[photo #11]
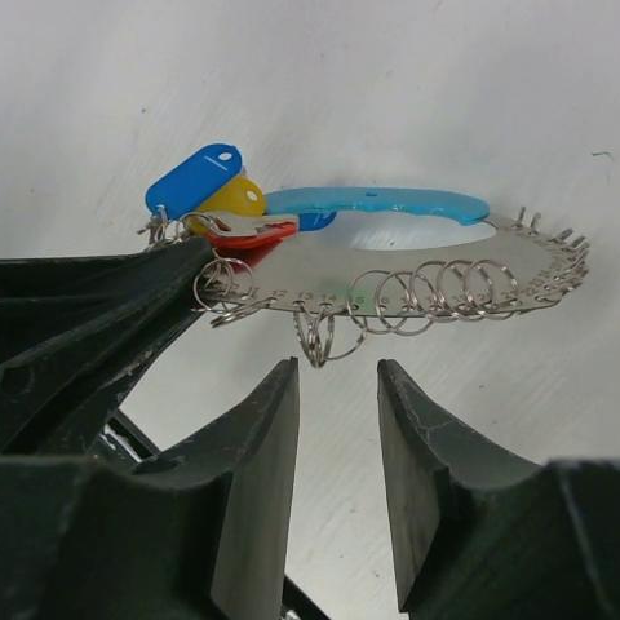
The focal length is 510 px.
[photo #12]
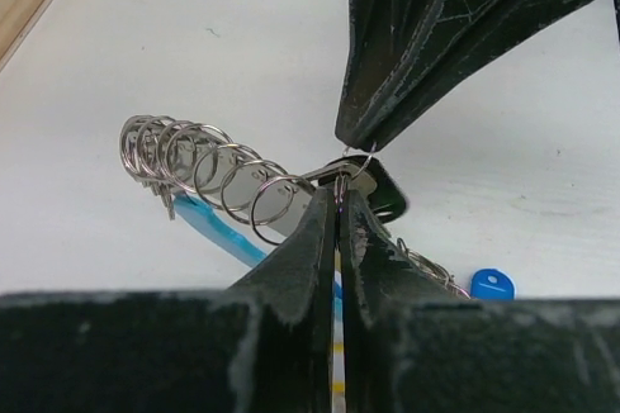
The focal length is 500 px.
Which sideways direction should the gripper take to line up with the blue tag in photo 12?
right

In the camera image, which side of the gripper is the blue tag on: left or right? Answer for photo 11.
left

